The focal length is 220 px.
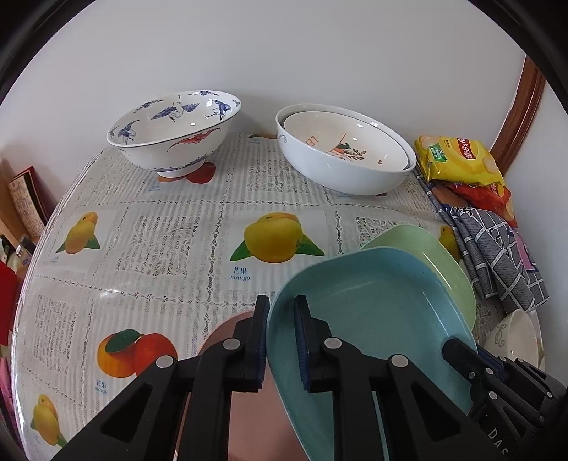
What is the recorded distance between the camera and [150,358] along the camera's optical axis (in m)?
0.136

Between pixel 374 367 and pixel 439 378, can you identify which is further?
pixel 439 378

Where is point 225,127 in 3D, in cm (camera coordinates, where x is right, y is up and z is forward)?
(-6.3, 13.7, 21.8)

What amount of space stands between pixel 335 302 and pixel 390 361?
76mm

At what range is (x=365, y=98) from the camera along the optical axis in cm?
30.6

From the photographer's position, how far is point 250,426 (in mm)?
115

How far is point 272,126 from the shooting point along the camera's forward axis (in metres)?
0.342

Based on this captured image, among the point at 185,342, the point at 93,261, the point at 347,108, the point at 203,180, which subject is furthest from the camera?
the point at 347,108

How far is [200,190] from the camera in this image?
9.65 inches

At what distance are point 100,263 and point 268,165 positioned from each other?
0.809 ft

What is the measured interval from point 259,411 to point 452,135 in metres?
0.611

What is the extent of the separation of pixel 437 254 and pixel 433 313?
9.8 cm

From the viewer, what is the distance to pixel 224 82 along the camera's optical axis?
0.273 meters

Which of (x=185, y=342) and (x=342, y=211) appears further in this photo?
(x=342, y=211)

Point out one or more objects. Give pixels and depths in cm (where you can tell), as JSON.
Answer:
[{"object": "green plate", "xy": [426, 245], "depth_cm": 20.8}, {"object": "blue-and-white patterned bowl", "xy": [174, 131], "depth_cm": 28.0}, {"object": "folded checked cloth", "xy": [497, 255]}, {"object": "fruit-print tablecloth", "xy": [142, 241], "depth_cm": 19.5}, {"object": "blue square plate", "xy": [376, 319], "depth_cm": 13.8}, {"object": "pink plate", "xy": [227, 330]}]

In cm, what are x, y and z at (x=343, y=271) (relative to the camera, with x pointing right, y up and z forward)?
(4.3, -1.6, 14.4)

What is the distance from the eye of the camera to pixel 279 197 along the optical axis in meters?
0.251

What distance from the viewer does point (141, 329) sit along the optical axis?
148 millimetres
